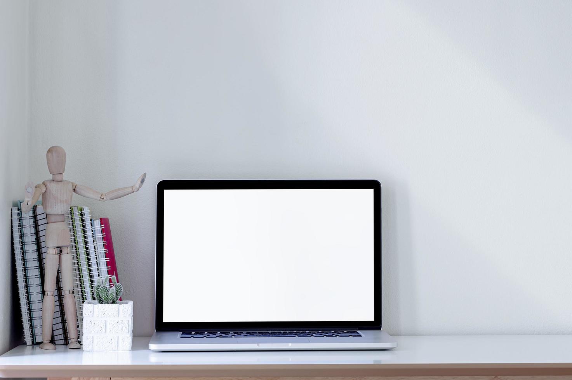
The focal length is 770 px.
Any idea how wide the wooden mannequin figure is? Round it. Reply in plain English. The wooden mannequin figure is approximately 18 centimeters in width.
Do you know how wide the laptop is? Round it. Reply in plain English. From the image, the width of the laptop is estimated at 36 centimeters.
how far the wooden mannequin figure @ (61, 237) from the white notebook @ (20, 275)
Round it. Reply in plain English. Going straight from the wooden mannequin figure @ (61, 237) to the white notebook @ (20, 275) covers 9 centimeters.
